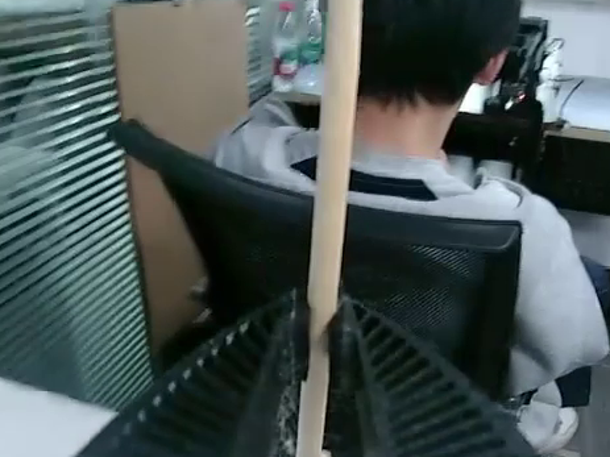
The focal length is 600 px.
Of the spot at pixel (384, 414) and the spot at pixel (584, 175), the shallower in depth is the spot at pixel (384, 414).
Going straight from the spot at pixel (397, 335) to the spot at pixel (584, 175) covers 170.3 centimetres.
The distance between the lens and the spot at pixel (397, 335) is 11.1 centimetres.
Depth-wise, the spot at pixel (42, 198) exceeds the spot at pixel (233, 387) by 73.7 centimetres.
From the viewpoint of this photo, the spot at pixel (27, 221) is 82.2 centimetres away.
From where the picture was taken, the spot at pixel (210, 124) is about 110.7 centimetres away.
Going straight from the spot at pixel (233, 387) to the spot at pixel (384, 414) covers 2.5 centimetres.
